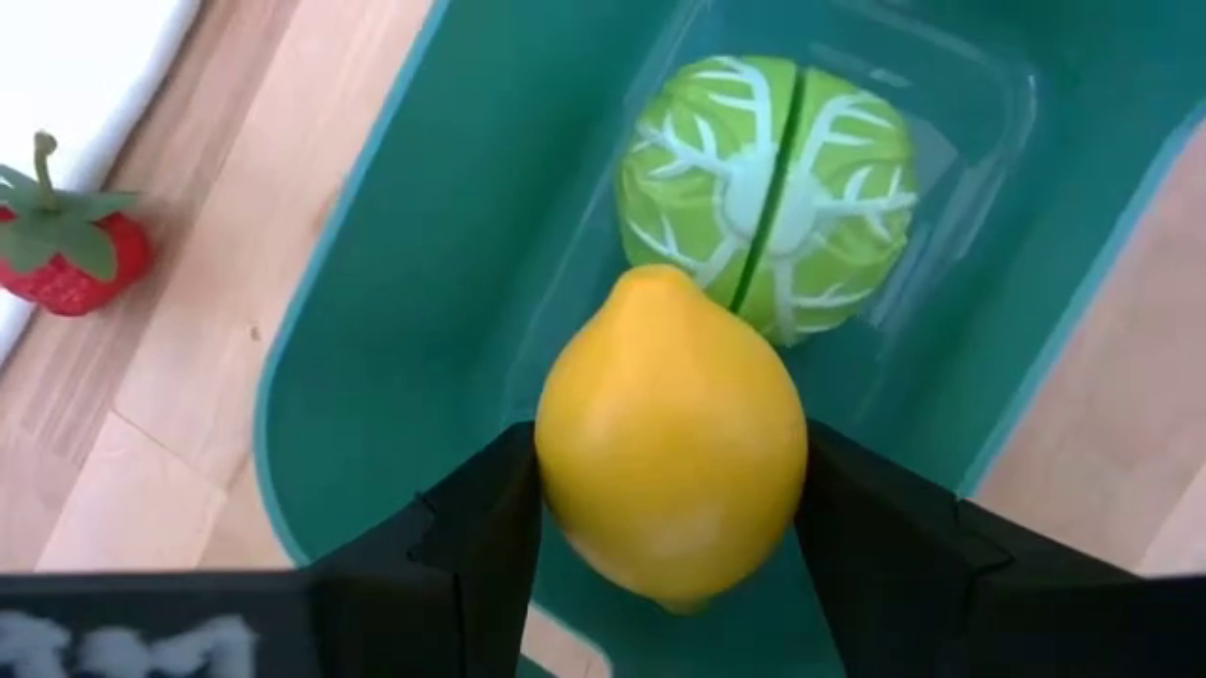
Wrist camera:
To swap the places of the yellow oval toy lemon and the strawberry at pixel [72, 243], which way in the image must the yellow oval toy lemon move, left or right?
Left
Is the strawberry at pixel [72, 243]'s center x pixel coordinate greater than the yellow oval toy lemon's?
No
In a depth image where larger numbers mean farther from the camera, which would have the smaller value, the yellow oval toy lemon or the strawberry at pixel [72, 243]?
The yellow oval toy lemon
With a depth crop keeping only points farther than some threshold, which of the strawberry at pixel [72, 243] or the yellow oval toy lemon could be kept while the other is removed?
The strawberry
